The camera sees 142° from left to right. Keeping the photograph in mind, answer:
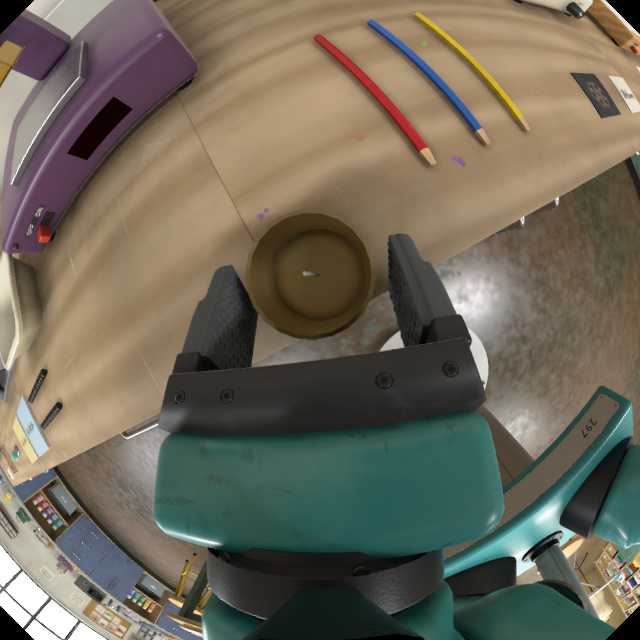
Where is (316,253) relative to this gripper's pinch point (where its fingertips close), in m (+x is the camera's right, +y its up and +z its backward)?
(0.000, 0.016, -0.015)

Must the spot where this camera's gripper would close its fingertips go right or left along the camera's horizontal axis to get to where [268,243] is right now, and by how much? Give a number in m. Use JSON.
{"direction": "left", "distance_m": 0.023}

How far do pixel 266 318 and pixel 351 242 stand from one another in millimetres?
66

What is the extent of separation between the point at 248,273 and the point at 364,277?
66 millimetres

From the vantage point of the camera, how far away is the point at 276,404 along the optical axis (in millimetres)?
64

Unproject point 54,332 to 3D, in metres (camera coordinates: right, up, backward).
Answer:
(-0.313, -0.015, -0.189)

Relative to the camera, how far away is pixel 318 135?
0.440ft

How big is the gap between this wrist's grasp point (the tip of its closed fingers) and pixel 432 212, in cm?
8.2

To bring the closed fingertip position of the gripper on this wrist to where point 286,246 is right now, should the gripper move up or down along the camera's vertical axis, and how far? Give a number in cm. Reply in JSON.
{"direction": "up", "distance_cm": 2.1}

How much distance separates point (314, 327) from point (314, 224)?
0.054 metres

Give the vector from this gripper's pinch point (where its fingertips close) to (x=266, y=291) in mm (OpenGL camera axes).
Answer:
(-26, -7, -4)

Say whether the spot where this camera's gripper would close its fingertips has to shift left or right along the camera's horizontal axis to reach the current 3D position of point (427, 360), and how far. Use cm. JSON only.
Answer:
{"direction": "right", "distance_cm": 3.0}

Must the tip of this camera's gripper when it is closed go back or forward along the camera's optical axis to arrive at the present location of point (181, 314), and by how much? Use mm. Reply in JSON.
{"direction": "forward", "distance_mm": 33}

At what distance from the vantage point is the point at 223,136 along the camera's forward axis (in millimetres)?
139

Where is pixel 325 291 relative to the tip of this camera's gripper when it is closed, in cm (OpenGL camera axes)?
(0.6, -0.5, -1.8)

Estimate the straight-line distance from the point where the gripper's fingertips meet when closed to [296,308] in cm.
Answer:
2.9

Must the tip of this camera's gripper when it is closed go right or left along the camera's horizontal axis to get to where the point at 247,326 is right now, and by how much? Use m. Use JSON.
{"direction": "left", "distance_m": 0.034}

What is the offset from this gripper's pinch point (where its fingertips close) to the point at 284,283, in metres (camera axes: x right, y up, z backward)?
(-0.018, 0.000, -0.020)

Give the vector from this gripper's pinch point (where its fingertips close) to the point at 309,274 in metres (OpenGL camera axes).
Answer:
(-0.002, -0.003, 0.022)

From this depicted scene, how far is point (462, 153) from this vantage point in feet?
0.411
